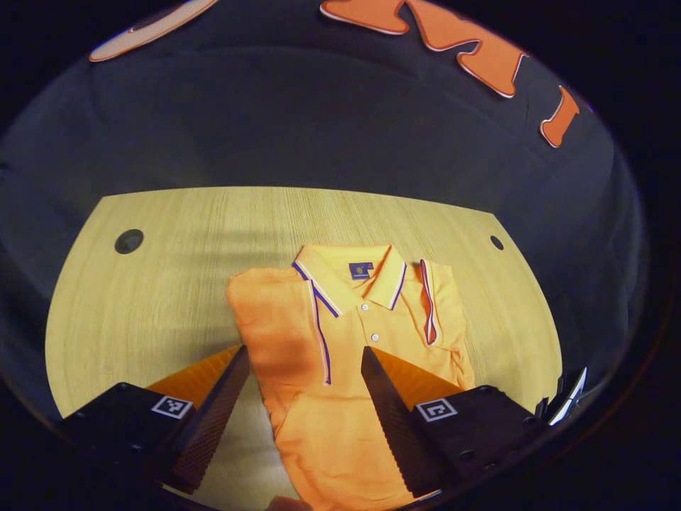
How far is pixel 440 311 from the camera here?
28.7cm

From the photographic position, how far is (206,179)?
318 millimetres

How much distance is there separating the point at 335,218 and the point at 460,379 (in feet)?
1.151

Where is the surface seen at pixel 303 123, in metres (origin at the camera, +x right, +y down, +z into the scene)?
(-0.044, -0.213, 0.270)

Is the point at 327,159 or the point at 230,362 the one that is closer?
the point at 230,362

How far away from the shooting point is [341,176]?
0.389 metres

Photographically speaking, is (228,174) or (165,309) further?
(228,174)

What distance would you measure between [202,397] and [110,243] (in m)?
0.334

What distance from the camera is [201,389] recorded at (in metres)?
0.074

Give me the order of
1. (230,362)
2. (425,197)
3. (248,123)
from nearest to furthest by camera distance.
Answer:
(230,362), (248,123), (425,197)

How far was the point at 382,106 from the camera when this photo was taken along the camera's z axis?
0.835 feet

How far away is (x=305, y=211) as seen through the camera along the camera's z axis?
371mm

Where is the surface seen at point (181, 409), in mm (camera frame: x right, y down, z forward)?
(-57, 68, 51)

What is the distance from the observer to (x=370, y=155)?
0.348 meters

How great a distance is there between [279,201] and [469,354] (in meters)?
0.421

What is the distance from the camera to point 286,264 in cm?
29.4

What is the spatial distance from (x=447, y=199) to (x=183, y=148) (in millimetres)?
563

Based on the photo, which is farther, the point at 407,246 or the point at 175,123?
the point at 407,246

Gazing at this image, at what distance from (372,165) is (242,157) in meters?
0.222

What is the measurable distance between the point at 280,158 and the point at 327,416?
15.63 inches

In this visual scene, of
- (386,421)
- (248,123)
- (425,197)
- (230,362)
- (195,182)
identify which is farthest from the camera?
(425,197)

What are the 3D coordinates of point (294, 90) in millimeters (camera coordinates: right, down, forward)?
(-47, -246, 218)

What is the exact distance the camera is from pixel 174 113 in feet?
0.627
